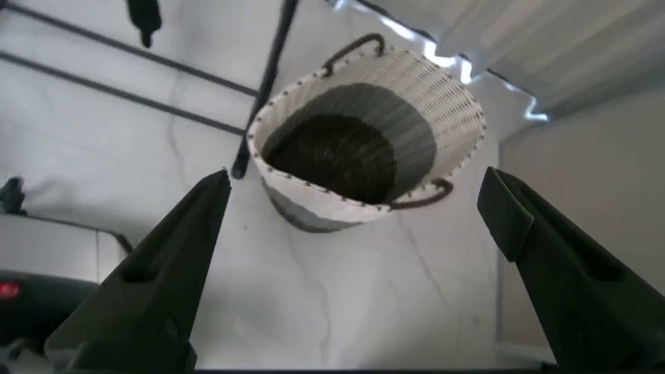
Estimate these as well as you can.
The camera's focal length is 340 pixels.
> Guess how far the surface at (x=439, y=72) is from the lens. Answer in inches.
Somewhere near 28.6 in.
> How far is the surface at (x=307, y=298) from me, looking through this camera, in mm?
I'd estimate 945 mm.
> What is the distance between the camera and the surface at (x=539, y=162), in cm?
I'd say 119.3 cm.
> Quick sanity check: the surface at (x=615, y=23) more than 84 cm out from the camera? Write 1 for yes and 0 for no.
1
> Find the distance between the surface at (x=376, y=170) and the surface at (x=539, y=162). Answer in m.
Approximately 0.633 m.
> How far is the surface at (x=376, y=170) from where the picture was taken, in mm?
About 1029 mm from the camera.
